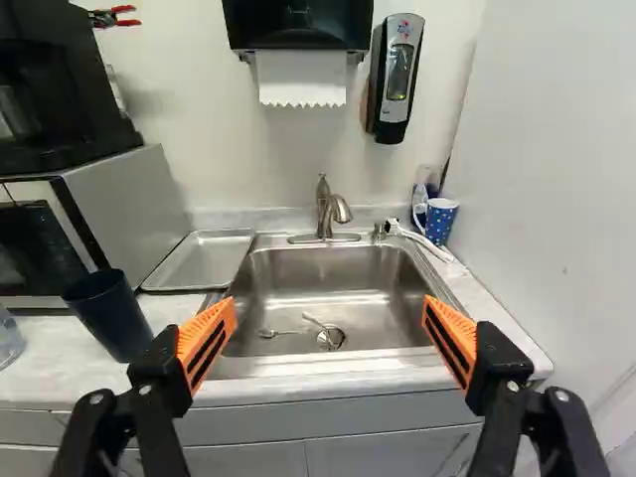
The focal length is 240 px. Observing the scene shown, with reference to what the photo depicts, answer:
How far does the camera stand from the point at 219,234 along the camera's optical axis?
34.16 inches

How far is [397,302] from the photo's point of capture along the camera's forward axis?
81.6cm

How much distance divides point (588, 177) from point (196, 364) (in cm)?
58.5

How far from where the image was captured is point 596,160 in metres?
0.36

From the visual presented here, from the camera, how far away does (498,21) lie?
544 millimetres

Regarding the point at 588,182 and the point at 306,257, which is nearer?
the point at 588,182

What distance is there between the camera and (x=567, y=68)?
39.4 centimetres

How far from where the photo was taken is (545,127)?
1.468ft

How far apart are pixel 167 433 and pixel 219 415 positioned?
1.478 ft

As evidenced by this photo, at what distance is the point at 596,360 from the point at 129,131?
110.0 centimetres

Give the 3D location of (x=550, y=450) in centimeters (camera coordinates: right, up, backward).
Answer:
(9.3, -8.4, -9.3)

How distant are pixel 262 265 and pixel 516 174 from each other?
2.438 feet

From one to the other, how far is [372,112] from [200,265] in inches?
27.25

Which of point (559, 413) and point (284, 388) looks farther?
point (284, 388)

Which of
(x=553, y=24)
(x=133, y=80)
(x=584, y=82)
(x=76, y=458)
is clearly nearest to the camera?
(x=76, y=458)

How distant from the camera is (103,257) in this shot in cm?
49.4

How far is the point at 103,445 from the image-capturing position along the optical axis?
0.09 m

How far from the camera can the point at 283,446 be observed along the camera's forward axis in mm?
512

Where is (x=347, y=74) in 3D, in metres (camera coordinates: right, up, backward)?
(0.060, 0.518, -0.696)

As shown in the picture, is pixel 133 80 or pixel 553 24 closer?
pixel 553 24

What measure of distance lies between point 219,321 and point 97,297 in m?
0.37

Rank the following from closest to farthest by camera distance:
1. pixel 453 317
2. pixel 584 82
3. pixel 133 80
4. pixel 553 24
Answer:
1. pixel 453 317
2. pixel 584 82
3. pixel 553 24
4. pixel 133 80

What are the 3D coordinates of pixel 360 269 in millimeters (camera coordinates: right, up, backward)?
(119, -76, -852)
